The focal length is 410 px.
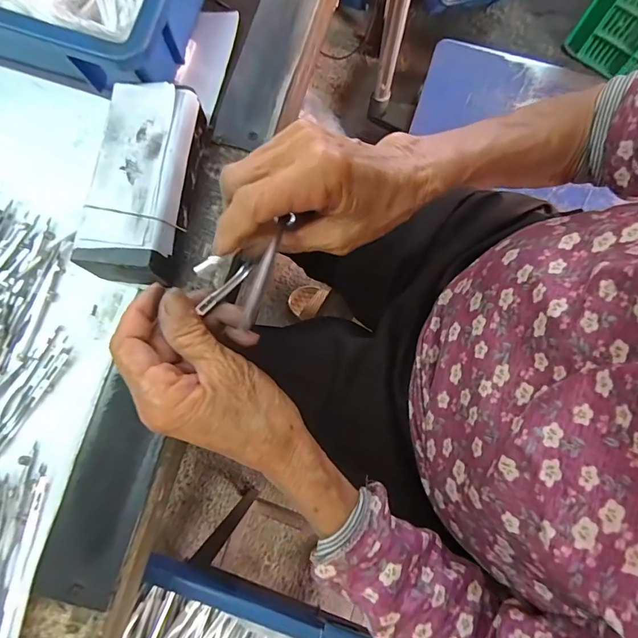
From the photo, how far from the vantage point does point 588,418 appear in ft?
0.691

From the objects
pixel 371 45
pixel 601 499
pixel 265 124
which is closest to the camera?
pixel 601 499

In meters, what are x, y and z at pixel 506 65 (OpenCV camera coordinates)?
(0.477, -0.643, 1.031)

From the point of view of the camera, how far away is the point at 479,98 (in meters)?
1.006

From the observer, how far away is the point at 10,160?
355 mm

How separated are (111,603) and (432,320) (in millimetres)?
307

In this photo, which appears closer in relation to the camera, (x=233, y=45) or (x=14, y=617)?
(x=14, y=617)

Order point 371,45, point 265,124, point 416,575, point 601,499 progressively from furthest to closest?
point 371,45
point 265,124
point 416,575
point 601,499

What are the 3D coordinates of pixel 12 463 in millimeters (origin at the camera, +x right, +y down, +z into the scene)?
(-220, 104, 291)

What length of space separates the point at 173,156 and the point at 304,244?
153mm

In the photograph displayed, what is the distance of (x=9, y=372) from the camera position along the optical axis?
30.3 cm

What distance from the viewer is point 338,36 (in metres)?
1.232

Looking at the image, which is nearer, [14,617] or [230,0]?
[14,617]

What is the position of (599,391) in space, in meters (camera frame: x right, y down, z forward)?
(0.145, 0.037, 0.210)

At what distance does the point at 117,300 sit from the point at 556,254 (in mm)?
321

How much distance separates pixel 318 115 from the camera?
1.113 meters

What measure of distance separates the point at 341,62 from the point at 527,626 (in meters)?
1.333

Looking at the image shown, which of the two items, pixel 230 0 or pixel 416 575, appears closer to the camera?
pixel 416 575

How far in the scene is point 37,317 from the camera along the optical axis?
31.5cm

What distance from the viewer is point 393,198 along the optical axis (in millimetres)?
220

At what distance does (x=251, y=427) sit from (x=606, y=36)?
1.430 meters

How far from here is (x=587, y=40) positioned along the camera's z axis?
1.119 metres

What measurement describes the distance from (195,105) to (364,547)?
0.331m
